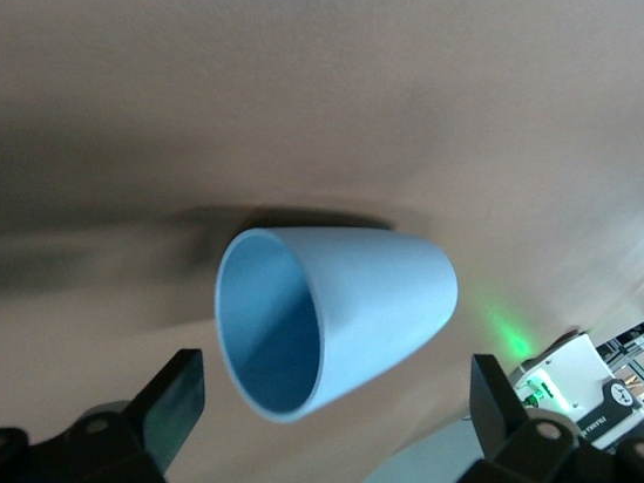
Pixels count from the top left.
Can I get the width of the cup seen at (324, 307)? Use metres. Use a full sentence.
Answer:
The cup seen at (324, 307) is roughly 0.069 metres across.
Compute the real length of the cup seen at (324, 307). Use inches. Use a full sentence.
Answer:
Taking its longest dimension, the cup seen at (324, 307) measures about 4.5 inches.
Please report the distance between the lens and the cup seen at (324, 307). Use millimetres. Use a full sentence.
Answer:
The cup seen at (324, 307) lies at roughly 160 millimetres from the camera.
